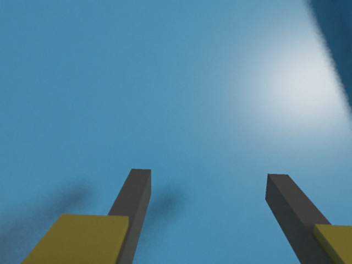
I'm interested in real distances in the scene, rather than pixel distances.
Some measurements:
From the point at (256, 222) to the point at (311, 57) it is 0.108 meters.
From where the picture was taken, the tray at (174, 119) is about 0.178 meters away.
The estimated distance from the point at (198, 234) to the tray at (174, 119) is 0.070 meters.
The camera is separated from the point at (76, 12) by 0.175 meters.
